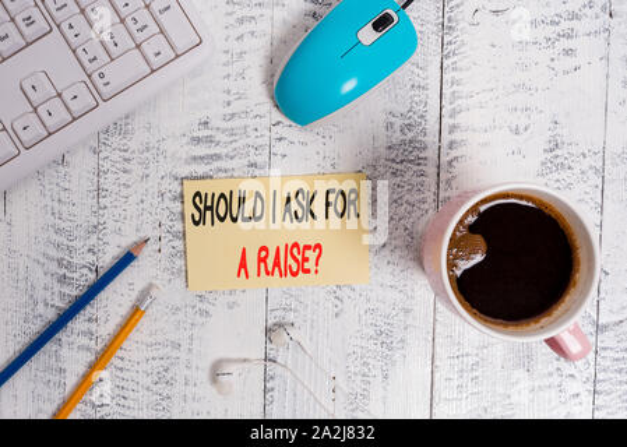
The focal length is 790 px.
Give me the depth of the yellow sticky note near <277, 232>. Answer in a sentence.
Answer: The distance from the camera to the yellow sticky note near <277, 232> comes out to 20.9 inches.
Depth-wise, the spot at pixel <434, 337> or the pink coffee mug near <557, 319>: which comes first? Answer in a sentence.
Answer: Measured from the camera, the closer of the spot at pixel <434, 337> and the pink coffee mug near <557, 319> is the pink coffee mug near <557, 319>.
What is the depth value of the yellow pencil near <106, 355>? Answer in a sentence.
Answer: Along the camera's viewing axis, the yellow pencil near <106, 355> is 20.7 inches out.
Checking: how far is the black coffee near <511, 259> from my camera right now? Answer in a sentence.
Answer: In this image, the depth of the black coffee near <511, 259> is roughly 19.4 inches.
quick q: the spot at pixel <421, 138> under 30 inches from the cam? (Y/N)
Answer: Y
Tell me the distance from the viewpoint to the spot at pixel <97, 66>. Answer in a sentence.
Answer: The spot at pixel <97, 66> lies at roughly 18.7 inches from the camera.
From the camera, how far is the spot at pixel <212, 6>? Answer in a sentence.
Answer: Looking through the camera, the spot at pixel <212, 6> is about 20.4 inches away.
